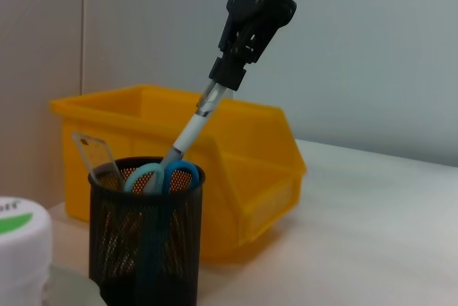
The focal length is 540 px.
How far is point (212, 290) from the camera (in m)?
0.448
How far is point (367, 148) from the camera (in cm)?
92.2
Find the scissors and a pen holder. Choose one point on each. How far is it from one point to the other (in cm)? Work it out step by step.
Scissors: pixel (164, 175), depth ≈ 39.6 cm
Pen holder: pixel (143, 236), depth ≈ 37.1 cm
Difference in the image plane ≈ 3.8 cm
Depth difference = 39.6 − 37.1 = 2.5 cm
Distance = √(difference in the image plane² + depth difference²) = √(3.8² + 2.5²) = 4.5 cm
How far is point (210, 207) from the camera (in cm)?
47.2
